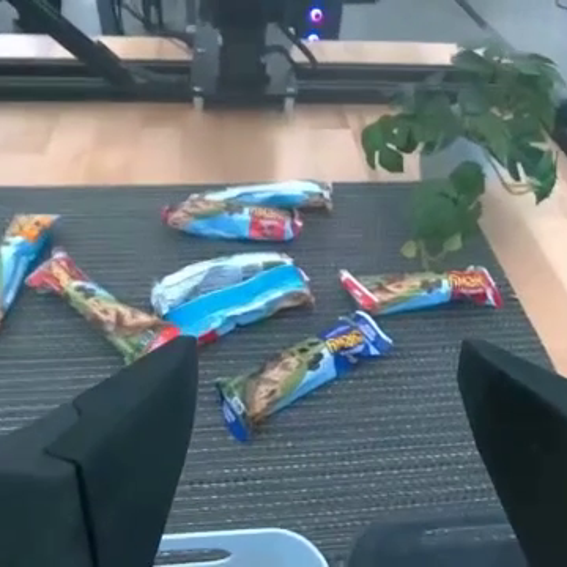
Question: how far left-right is the bars at 240,296 relative to the hand
No need to be exact.
Answer: left by 0.04 metres

